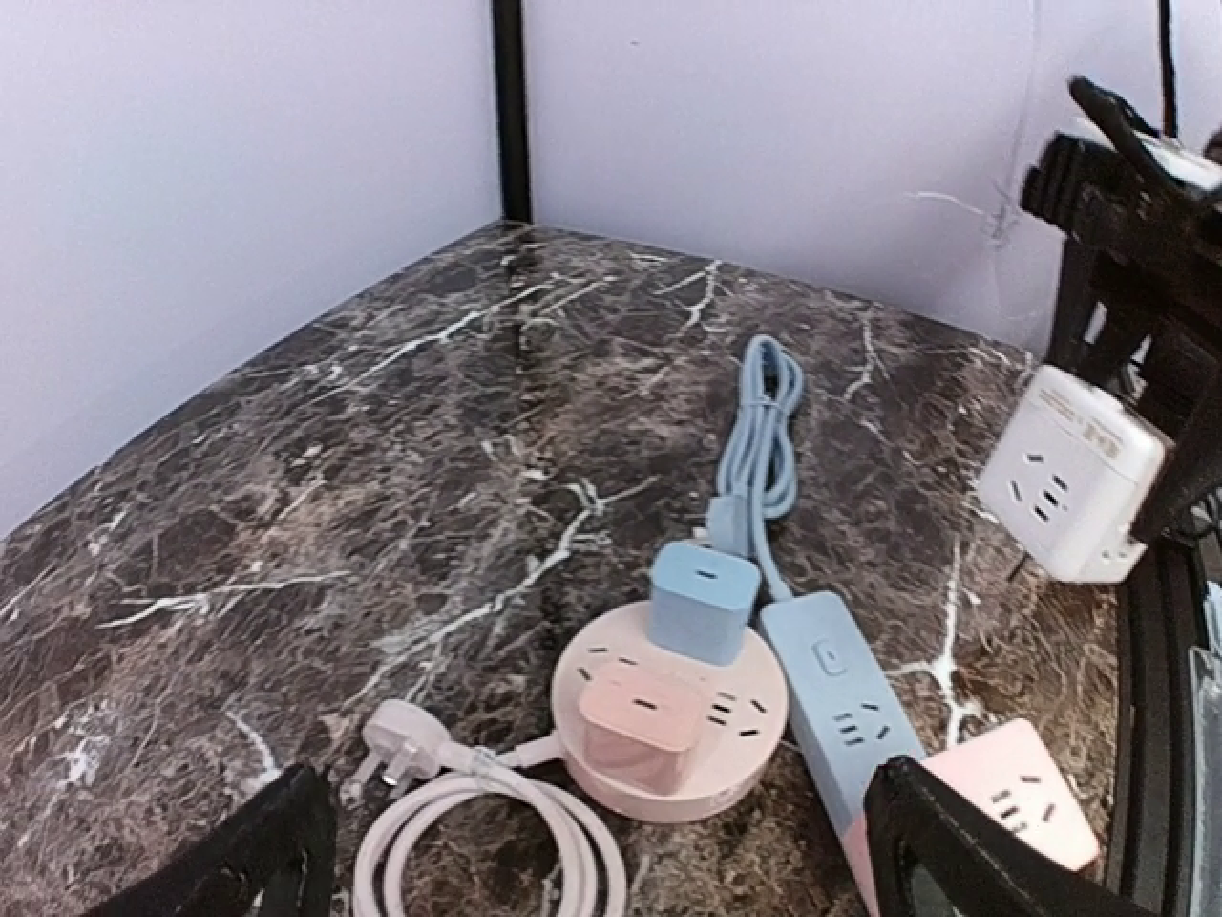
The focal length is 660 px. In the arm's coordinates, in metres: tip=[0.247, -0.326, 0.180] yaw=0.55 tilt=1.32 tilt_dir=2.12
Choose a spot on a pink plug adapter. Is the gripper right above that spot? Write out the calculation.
Pink plug adapter: at (1003, 768)
Spot straight below the gripper: below the image
Gap right in the image: about 0.130 m
Gap up in the image: about 0.030 m
Image right, in the arm's axes = (cos(yaw), sin(yaw)) = (cos(0.55), sin(0.55)) = (0.853, 0.523)
Image up, in the arm's axes = (-sin(yaw), cos(yaw)) = (-0.523, 0.853)
Move = gap right * image right + gap up * image up = 0.130 * (0.853, 0.523) + 0.030 * (-0.523, 0.853) = (0.095, 0.094) m
New position = tip + move = (0.247, -0.326) + (0.095, 0.094) = (0.342, -0.232) m
Distance to move = sqrt(0.095^2 + 0.094^2) = 0.134 m
Lined up (within 0.02 m)? 0.134 >= 0.02, so no
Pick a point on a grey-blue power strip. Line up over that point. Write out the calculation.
Grey-blue power strip: at (850, 725)
Spot straight below the gripper: below the image
Gap right in the image: about 0.105 m
Gap up in the image: about 0.085 m
Image right, in the arm's axes = (cos(yaw), sin(yaw)) = (cos(0.55), sin(0.55)) = (0.853, 0.523)
Image up, in the arm's axes = (-sin(yaw), cos(yaw)) = (-0.523, 0.853)
Move = gap right * image right + gap up * image up = 0.105 * (0.853, 0.523) + 0.085 * (-0.523, 0.853) = (0.045, 0.127) m
New position = tip + move = (0.247, -0.326) + (0.045, 0.127) = (0.292, -0.199) m
Distance to move = sqrt(0.045^2 + 0.127^2) = 0.135 m
Lined up before moving (within 0.02 m)? 0.135 >= 0.02, so no
